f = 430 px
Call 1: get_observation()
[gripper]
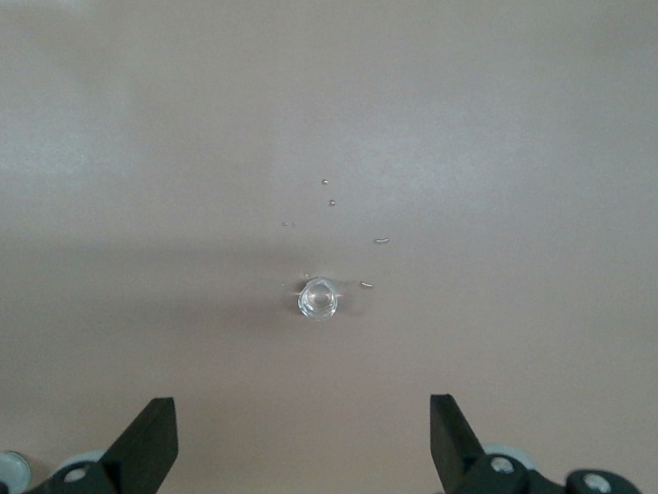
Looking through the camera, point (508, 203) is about 62.0 centimeters away.
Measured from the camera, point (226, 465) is 66.2 centimeters away.
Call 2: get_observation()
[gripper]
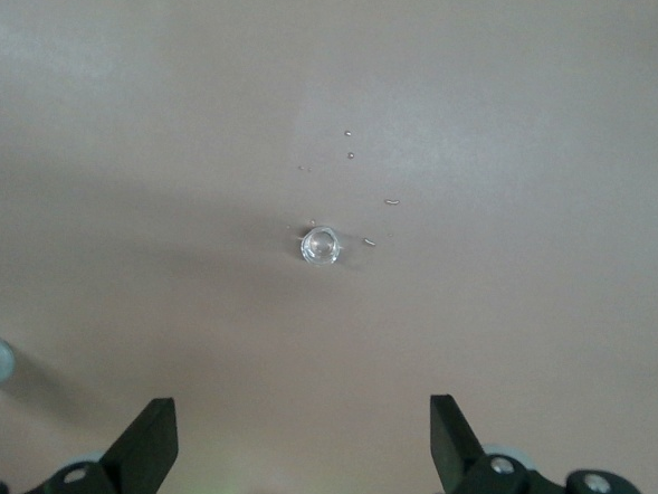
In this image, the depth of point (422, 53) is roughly 59.4 centimeters.
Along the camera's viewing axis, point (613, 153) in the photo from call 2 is 61.2 centimeters out.
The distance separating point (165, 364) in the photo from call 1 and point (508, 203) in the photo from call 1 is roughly 55.8 centimeters.
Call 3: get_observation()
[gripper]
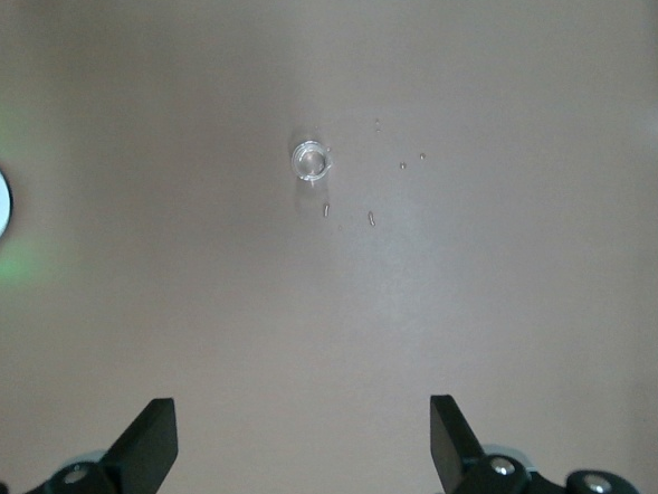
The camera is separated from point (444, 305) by 65.3 centimeters.
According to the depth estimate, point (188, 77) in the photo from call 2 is 60.7 centimeters from the camera.
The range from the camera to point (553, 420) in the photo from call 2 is 68.3 centimeters.
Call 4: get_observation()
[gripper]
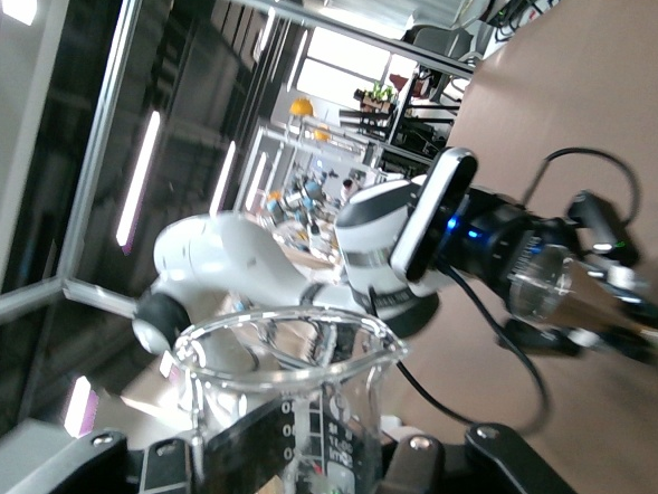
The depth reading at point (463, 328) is 80.2 centimeters.
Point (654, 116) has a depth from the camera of 47.5 centimeters.
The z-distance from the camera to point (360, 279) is 41.6 centimeters.
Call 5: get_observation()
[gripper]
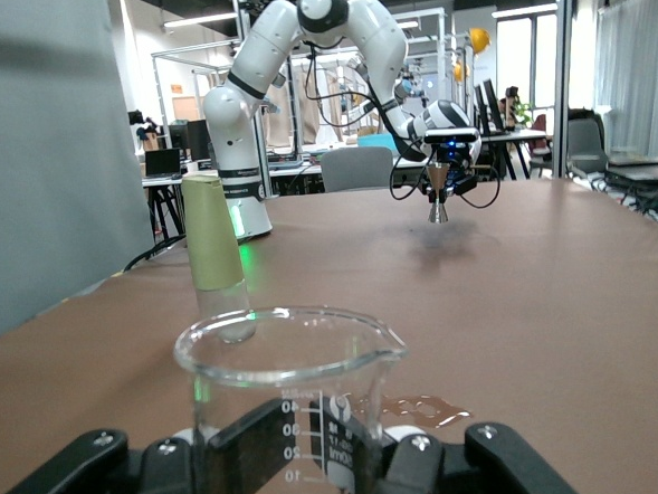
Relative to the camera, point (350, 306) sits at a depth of 69.6 centimeters.
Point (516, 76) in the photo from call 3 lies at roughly 60.9 centimeters from the camera.
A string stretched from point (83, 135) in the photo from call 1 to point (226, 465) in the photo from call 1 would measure 53.2 centimeters.
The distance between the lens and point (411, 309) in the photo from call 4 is 42.0 centimeters.
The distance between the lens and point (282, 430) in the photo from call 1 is 65.6 centimeters.
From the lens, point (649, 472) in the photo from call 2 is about 69.3 centimeters away.
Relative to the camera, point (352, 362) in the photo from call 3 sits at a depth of 66.8 centimeters.
